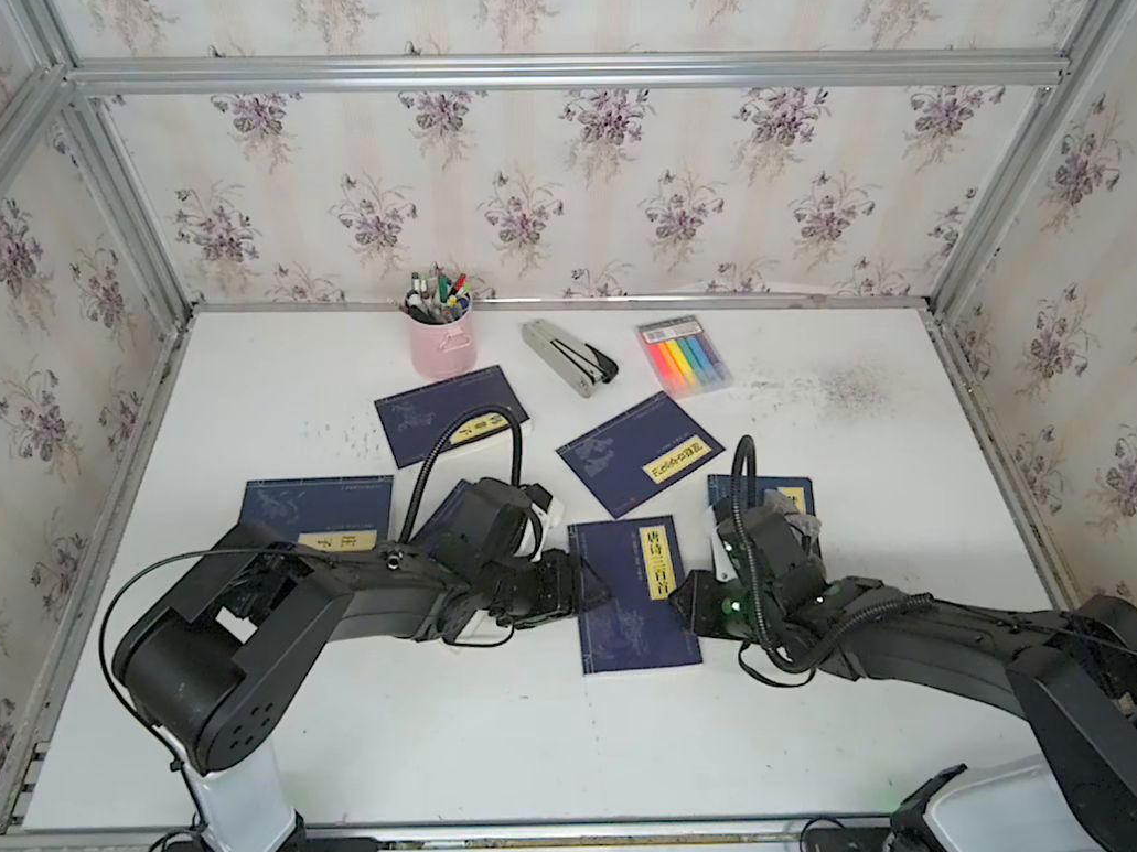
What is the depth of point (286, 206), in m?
1.143
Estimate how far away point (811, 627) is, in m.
0.664
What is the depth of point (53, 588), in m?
0.967
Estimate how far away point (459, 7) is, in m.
0.954
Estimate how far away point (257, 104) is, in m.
1.033
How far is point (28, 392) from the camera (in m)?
0.931
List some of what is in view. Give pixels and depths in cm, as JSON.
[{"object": "pink pen cup", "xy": [440, 351], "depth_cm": 108.0}, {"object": "pens in cup", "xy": [433, 299], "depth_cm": 109.4}, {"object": "grey black stapler", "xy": [575, 363], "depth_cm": 113.5}]
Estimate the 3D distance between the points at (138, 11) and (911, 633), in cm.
101.2
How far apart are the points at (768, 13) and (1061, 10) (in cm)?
33.8
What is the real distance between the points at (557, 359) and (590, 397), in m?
0.076
